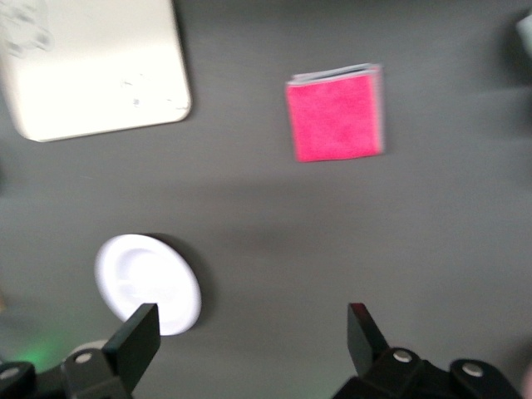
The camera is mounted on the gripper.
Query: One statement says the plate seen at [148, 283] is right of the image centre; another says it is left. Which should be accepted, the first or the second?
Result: the second
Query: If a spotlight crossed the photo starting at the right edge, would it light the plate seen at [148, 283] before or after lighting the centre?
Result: after
